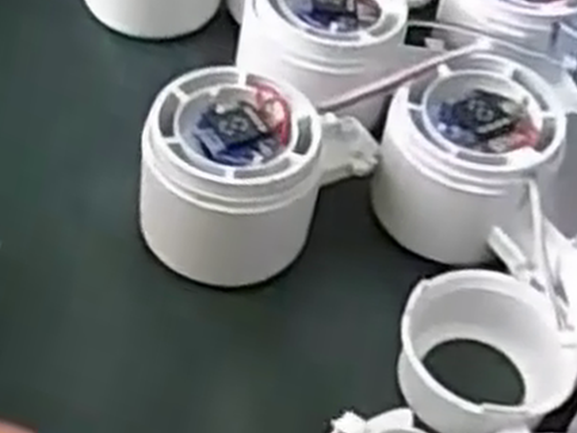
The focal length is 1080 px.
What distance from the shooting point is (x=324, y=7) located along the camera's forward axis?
1.290 feet

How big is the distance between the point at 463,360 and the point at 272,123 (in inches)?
4.08

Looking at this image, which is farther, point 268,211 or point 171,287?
point 171,287

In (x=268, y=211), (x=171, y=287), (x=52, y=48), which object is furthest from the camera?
(x=52, y=48)

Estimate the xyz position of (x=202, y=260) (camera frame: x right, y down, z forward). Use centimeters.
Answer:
(-2.8, 1.4, 35.4)

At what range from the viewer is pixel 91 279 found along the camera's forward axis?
1.397 feet

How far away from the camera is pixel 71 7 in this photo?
1.483ft

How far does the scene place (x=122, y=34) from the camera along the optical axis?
443mm

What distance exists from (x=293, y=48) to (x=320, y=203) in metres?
0.057

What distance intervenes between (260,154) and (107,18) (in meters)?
0.138

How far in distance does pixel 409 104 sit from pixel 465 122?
0.019 m

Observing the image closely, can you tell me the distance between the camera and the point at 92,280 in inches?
16.76

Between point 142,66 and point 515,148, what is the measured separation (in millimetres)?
162

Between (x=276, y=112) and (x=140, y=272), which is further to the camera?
(x=140, y=272)

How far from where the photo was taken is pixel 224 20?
18.11 inches

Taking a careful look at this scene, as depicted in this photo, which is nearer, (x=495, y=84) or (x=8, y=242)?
(x=495, y=84)

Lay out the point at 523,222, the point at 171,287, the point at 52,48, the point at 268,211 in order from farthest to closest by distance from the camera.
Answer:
1. the point at 52,48
2. the point at 171,287
3. the point at 523,222
4. the point at 268,211

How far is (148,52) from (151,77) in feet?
0.034

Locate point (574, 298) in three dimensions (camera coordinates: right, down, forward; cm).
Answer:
(8.6, 2.5, 33.3)

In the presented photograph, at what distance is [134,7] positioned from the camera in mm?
431

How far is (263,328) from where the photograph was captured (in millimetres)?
404

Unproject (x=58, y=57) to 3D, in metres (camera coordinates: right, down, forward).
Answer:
(-0.098, -0.068, 0.460)

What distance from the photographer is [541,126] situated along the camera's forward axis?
367 millimetres
